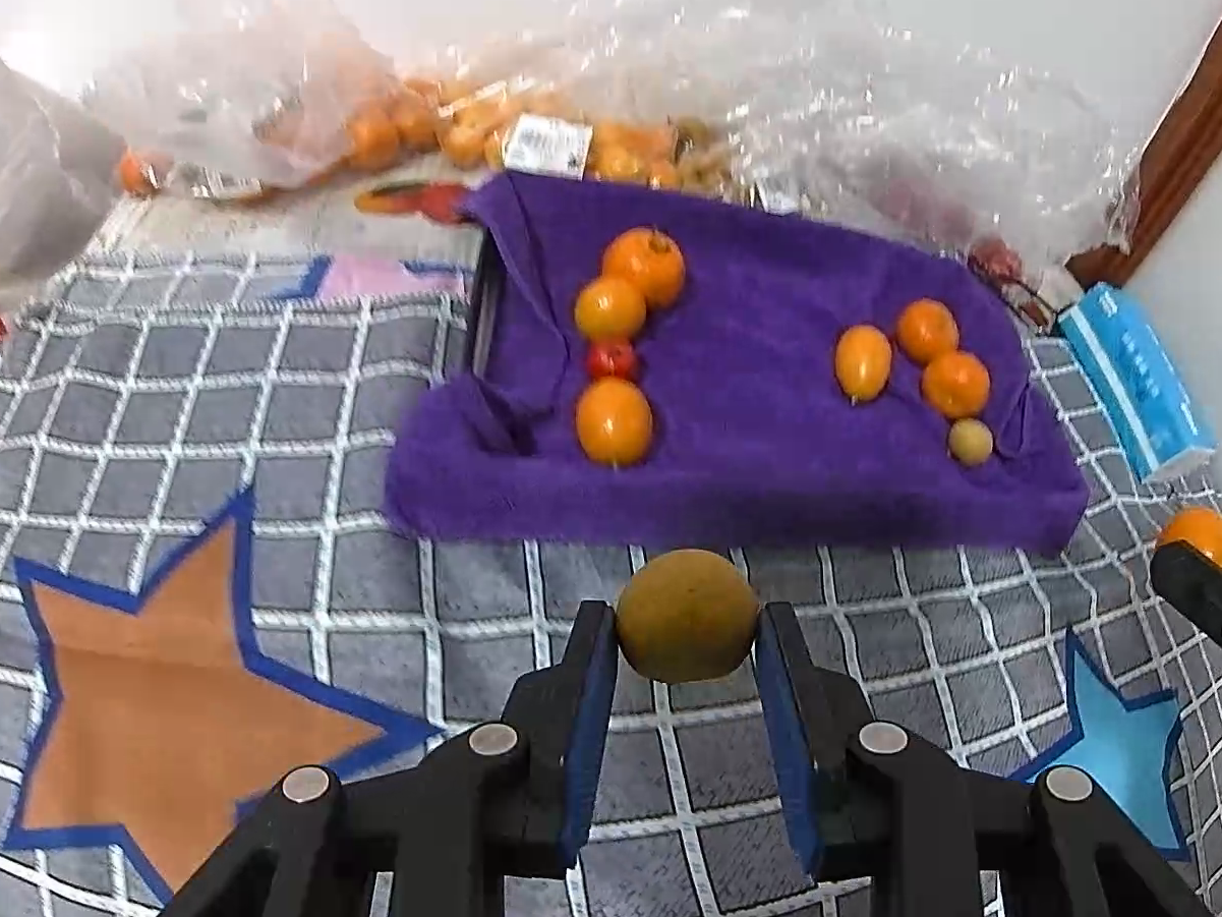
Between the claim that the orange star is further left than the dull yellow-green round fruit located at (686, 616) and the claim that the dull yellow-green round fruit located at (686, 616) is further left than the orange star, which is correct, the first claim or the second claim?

The first claim.

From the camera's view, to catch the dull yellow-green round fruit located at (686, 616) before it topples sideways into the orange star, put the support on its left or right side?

Left.

